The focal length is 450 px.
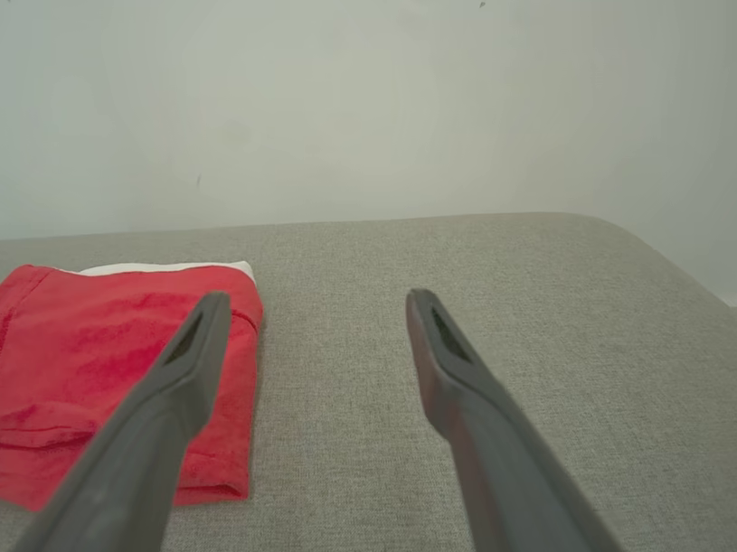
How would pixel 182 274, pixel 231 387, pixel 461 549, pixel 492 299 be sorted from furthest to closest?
1. pixel 492 299
2. pixel 182 274
3. pixel 231 387
4. pixel 461 549

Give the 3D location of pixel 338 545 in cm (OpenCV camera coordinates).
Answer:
(-1.3, 12.2, 19.4)

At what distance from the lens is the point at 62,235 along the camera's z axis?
64.9 cm

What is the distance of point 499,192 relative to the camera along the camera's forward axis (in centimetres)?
67.7

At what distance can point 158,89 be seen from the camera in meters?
0.567

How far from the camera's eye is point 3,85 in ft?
1.778

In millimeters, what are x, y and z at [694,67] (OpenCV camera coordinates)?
(430, -275, 608)

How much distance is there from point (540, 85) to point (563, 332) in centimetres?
42.4

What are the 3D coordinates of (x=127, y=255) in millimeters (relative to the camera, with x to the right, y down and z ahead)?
(-236, -21, 418)

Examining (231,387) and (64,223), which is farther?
(64,223)

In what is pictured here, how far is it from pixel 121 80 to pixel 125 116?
0.044 metres

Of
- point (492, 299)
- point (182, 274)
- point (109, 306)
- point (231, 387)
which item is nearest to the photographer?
point (231, 387)

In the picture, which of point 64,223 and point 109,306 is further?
point 64,223

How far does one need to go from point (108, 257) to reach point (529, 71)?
21.89 inches

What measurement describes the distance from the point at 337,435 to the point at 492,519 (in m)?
0.186

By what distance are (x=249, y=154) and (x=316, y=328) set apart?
395 mm

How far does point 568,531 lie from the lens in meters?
0.056

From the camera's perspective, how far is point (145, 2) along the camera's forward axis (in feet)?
1.698

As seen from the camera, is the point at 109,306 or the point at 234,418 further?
the point at 109,306

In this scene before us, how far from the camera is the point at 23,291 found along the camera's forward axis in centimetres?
25.1

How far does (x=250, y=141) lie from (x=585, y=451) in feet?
1.789

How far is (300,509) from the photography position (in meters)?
0.206

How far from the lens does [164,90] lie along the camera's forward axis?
56.8cm
